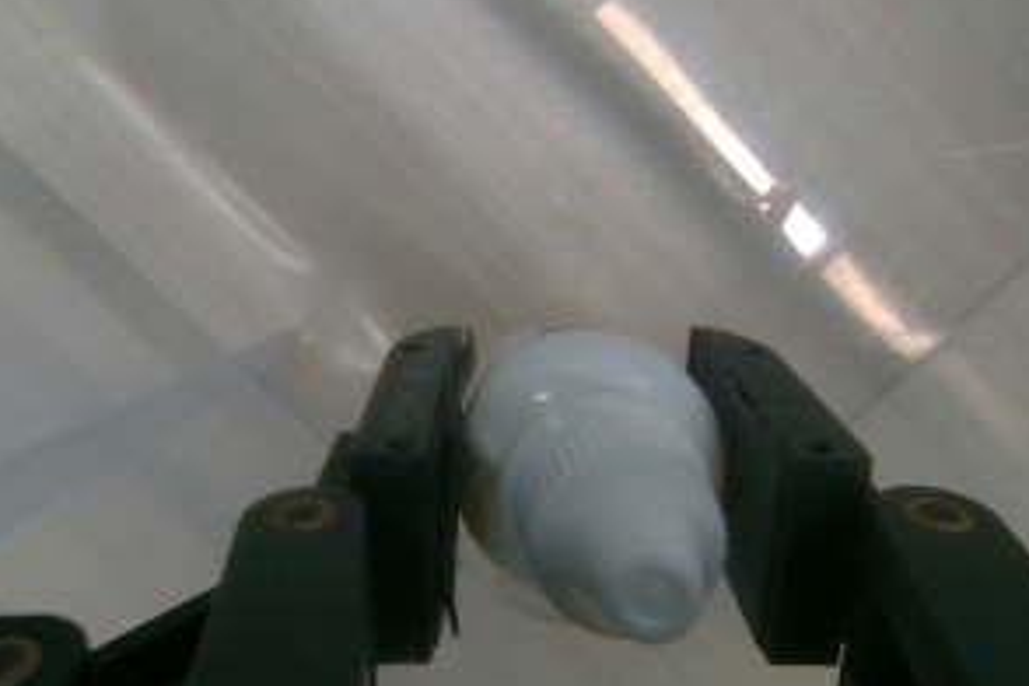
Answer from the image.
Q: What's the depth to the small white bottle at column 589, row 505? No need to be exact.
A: 3 inches
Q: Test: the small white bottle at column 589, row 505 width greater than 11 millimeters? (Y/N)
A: Y
